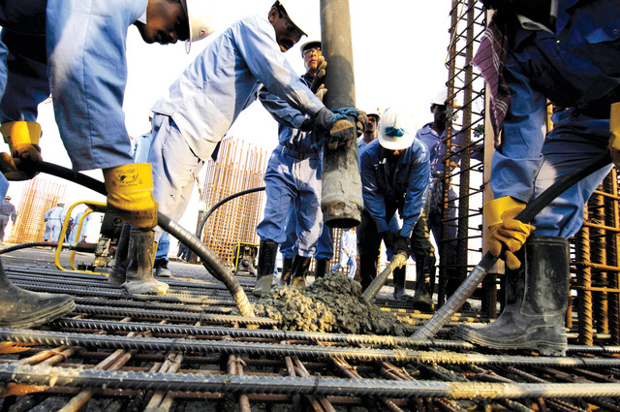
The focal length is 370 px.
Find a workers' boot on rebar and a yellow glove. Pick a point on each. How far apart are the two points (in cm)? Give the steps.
Workers' boot on rebar: pixel (531, 302), depth ≈ 123.8 cm
Yellow glove: pixel (506, 229), depth ≈ 121.9 cm
Difference in the image plane ≈ 26.3 cm
Depth difference = 123.8 − 121.9 = 1.9 cm
Straight-line distance = √(difference in the image plane² + depth difference²) = √(26.3² + 1.9²) = 26.4 cm
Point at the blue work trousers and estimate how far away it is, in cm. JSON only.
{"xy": [295, 196], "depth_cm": 228.1}
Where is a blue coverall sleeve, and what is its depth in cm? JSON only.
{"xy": [274, 67], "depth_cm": 166.0}
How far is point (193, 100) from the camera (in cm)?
170.2
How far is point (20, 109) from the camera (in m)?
1.24
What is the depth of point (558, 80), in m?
1.27
